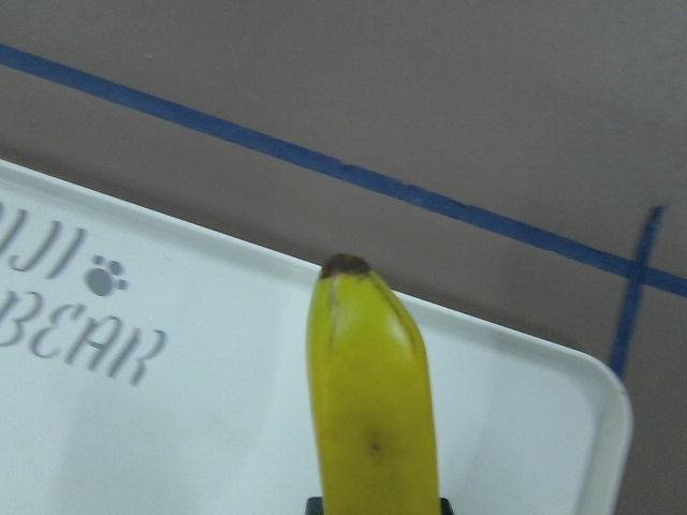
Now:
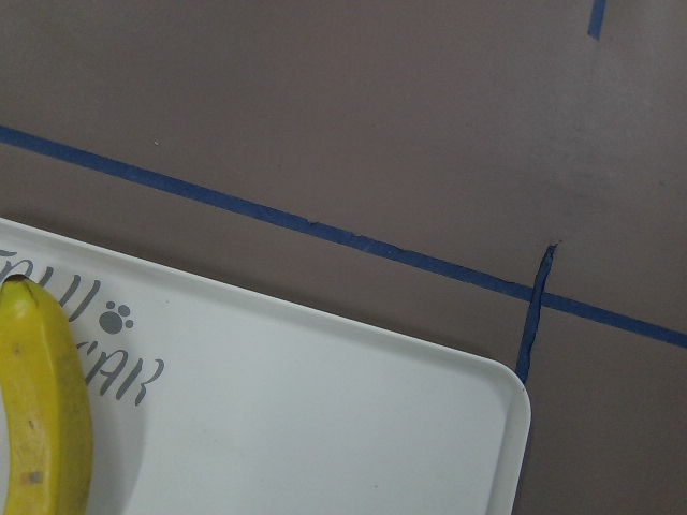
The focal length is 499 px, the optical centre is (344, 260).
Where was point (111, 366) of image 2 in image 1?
[100, 336]
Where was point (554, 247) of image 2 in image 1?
[660, 209]
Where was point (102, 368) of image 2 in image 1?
[89, 338]
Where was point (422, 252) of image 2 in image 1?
[492, 210]
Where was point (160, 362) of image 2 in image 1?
[162, 333]
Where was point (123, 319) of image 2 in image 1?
[115, 278]
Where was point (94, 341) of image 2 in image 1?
[80, 304]
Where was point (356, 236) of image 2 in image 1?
[409, 186]
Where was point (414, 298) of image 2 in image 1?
[480, 268]
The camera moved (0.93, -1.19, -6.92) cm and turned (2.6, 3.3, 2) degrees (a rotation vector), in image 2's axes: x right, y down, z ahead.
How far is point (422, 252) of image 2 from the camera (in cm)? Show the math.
Same point in image 1: (492, 210)
Lens distortion: small
Corrected for the turn = (492, 210) rotated by (-2.6, -3.3, -2) degrees = (459, 229)
Disparity in x = 459 - 422 = 37 px
Pixels from centre = 459 - 344 = 115 px
Depth = (focal length * move right - pixels from centre * move ahead) / disparity = (499 * 0.93 - 115 * (-6.92)) / 37 = (464.07 - (-795.8)) / 37 = 1259.87 / 37 = 34.1 cm
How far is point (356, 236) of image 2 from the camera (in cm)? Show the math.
Same point in image 1: (409, 186)
Lens distortion: small
Corrected for the turn = (409, 186) rotated by (-2.6, -3.3, -2) degrees = (377, 208)
Disparity in y = 208 - 236 = -28 px
Pixels from centre = 208 - 260 = -52 px
Depth = (focal length * move down - pixels from centre * move ahead) / disparity = (499 * (-1.19) - (-52) * (-6.92)) / (-28) = (-593.81 - 359.84) / (-28) = -953.65 / (-28) = 34.1 cm
